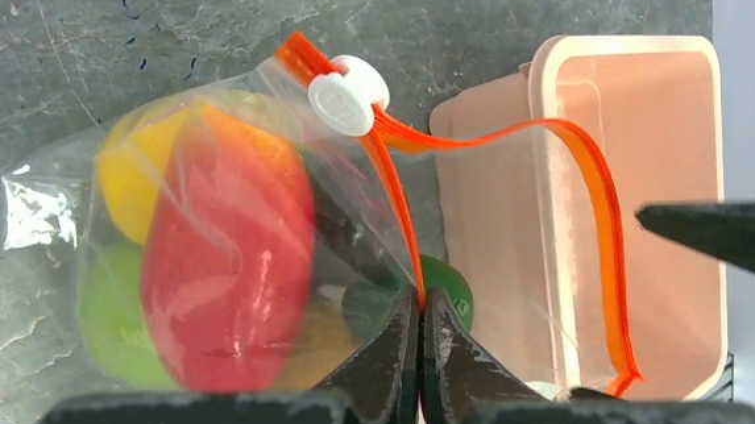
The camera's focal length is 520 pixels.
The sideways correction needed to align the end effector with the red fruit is 3.0 inches left.
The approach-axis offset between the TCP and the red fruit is 1.7 inches.
